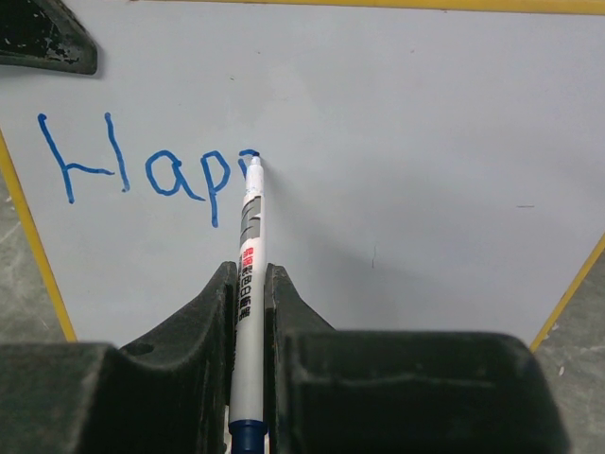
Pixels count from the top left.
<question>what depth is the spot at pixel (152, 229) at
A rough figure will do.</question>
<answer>Looks like 9 inches.</answer>
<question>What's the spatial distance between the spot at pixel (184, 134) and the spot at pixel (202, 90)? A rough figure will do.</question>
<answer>They're about 1 inch apart.</answer>
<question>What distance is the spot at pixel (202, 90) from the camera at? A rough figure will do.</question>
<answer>It's about 7 inches away.</answer>
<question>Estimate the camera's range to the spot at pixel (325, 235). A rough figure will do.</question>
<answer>Approximately 9 inches.</answer>
